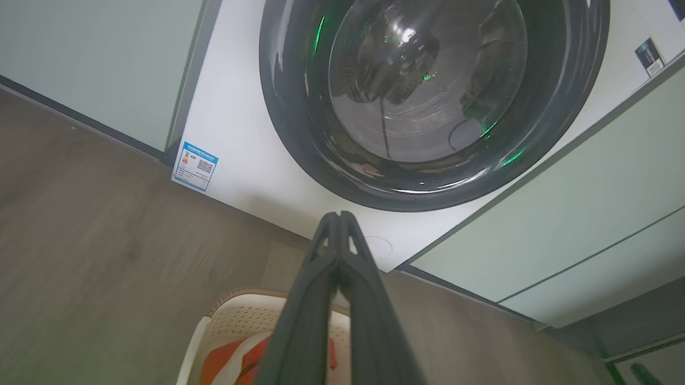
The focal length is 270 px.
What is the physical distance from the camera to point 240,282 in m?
0.554

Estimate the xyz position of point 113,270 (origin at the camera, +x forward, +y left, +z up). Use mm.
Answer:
(443, 379, -130)

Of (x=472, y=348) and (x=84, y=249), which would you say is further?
(x=472, y=348)

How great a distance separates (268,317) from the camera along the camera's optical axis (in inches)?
17.67

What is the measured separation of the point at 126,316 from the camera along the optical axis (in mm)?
414

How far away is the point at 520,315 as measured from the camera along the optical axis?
1016 millimetres

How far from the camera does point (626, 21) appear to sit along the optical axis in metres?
0.358

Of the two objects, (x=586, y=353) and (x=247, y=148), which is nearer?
(x=247, y=148)

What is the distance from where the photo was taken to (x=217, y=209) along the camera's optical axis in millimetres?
628

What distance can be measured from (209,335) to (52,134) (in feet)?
1.719

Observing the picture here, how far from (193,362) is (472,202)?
561mm

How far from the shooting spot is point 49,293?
0.378 metres

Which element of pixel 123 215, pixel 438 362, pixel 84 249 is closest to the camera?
pixel 84 249

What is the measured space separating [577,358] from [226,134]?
1623 millimetres

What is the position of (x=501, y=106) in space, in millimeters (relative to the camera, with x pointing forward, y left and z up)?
(441, -265, 144)

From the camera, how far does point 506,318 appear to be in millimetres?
1039

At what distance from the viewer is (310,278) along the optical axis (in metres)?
0.077

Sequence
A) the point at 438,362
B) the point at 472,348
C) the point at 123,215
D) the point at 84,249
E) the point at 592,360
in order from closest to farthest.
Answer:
the point at 84,249, the point at 123,215, the point at 438,362, the point at 472,348, the point at 592,360

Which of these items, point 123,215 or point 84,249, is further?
point 123,215

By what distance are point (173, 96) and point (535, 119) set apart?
61.3 centimetres

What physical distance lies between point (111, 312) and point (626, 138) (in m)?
0.946

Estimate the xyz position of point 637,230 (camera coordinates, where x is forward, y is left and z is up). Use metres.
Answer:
(0.654, -0.756, -0.099)

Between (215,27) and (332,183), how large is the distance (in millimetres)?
308
